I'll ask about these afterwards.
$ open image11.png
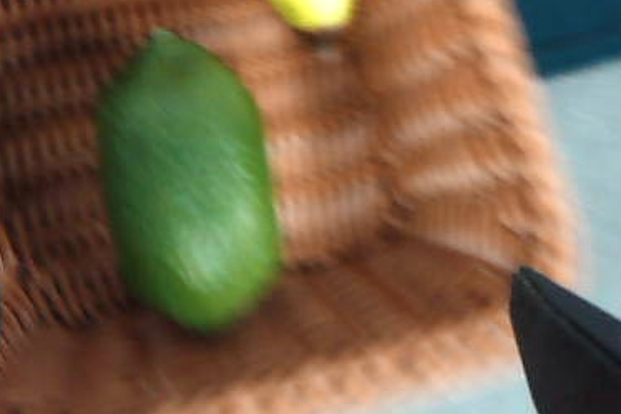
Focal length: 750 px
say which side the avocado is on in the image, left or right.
left
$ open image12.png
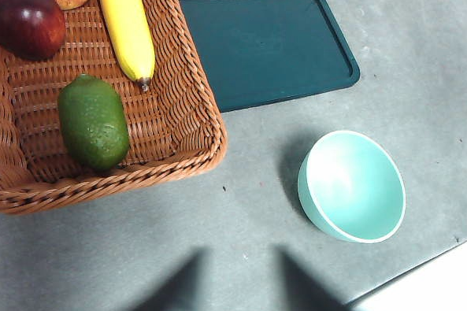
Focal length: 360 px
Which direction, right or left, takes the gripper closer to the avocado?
left
